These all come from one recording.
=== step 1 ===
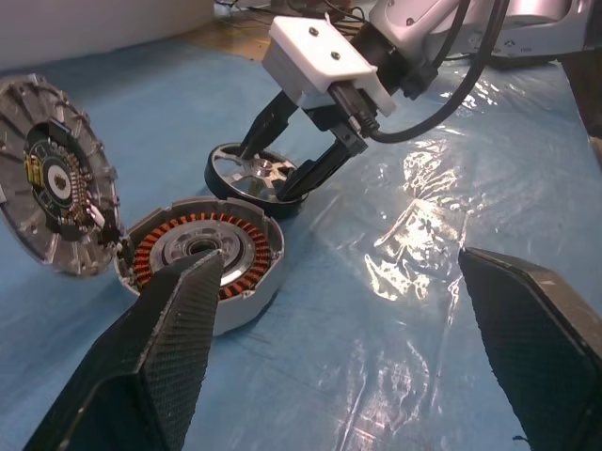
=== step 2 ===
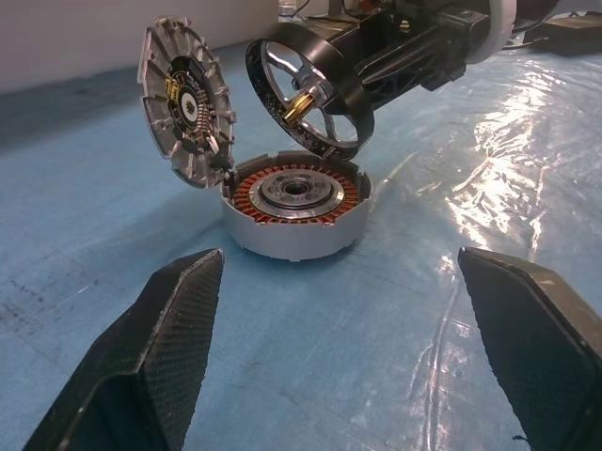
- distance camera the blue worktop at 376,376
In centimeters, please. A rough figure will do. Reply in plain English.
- 16 centimetres from the camera.
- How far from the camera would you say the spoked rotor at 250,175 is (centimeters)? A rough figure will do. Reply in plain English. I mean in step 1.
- Its depth is about 29 centimetres.
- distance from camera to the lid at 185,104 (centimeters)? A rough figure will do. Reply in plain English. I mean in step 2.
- 20 centimetres, roughly.
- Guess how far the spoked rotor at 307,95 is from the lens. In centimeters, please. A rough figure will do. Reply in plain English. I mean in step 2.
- Estimated at 21 centimetres.
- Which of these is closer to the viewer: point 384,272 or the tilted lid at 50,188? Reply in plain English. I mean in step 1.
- That would be the tilted lid at 50,188.
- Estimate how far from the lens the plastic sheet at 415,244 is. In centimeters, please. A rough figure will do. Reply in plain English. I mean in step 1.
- I'd say 27 centimetres.
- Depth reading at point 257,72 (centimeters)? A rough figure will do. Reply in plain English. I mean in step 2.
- Around 22 centimetres.
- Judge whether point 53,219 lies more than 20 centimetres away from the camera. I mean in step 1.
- no
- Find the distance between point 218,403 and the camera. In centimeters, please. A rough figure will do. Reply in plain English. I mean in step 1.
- Around 17 centimetres.
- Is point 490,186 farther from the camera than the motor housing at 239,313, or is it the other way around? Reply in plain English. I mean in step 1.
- Point 490,186, it's more distant.
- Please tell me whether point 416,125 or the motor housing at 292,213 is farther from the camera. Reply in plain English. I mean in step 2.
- The more distant is point 416,125.
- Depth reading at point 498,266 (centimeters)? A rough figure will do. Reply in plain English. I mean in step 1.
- 8 centimetres, roughly.
